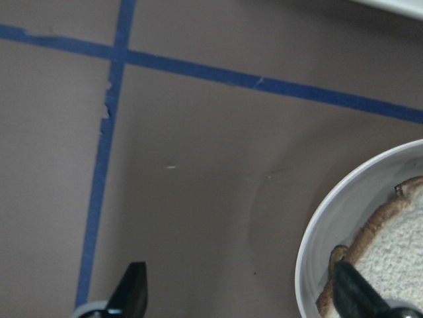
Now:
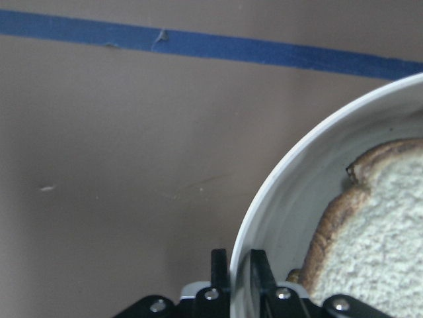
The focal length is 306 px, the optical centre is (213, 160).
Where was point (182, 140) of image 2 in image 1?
[262, 144]
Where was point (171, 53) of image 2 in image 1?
[264, 91]
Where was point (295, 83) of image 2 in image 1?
[338, 115]
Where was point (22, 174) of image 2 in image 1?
[159, 157]
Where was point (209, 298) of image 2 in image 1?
on the gripper
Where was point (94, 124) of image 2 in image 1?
[210, 130]
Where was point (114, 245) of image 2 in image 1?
[208, 209]
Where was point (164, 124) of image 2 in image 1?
[253, 134]
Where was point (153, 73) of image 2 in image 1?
[252, 102]
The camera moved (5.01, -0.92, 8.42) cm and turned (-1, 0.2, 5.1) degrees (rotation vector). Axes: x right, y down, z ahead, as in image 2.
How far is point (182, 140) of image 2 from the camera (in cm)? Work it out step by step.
In image 1: (262, 144)
Lens distortion: small
Corrected for the turn = (262, 144) rotated by (1, -0.2, -5.1) degrees = (259, 134)
Disparity in x = 259 - 182 = 77 px
Pixels from centre = 259 - 213 = 46 px
Depth = (focal length × move right - pixels from centre × move ahead) / disparity = (306 × 5.01 - 46 × 8.42) / 77 = (1533.06 - 387.32) / 77 = 1145.74 / 77 = 14.9 cm
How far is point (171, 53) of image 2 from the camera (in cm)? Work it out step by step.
In image 1: (264, 91)
Lens distortion: small
Corrected for the turn = (264, 91) rotated by (1, -0.2, -5.1) degrees = (257, 81)
Disparity in x = 257 - 171 = 86 px
Pixels from centre = 257 - 213 = 44 px
Depth = (focal length × move right - pixels from centre × move ahead) / disparity = (306 × 5.01 - 44 × 8.42) / 86 = (1533.06 - 370.48) / 86 = 1162.58 / 86 = 13.5 cm
